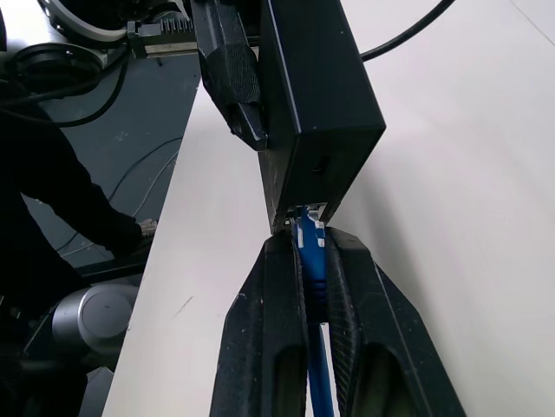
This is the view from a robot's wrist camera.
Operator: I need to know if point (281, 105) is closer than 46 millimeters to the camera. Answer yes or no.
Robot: no
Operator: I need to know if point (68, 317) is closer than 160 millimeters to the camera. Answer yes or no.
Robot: no
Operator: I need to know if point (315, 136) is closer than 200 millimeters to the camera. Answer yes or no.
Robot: yes
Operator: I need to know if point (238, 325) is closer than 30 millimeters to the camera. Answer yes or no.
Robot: no
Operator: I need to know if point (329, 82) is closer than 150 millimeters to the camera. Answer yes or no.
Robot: yes
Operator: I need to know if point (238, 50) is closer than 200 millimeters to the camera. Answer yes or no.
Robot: yes
